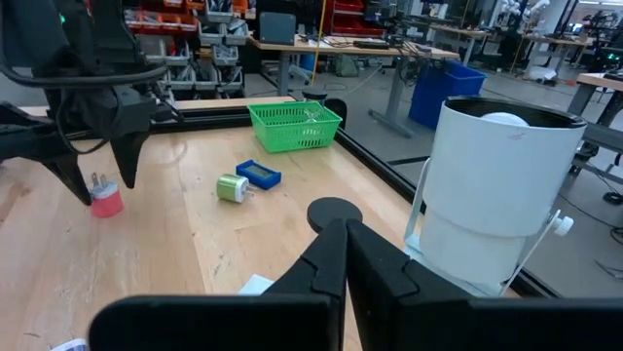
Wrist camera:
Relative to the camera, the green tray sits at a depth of 0.549 m.
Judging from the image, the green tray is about 0.154 m long.
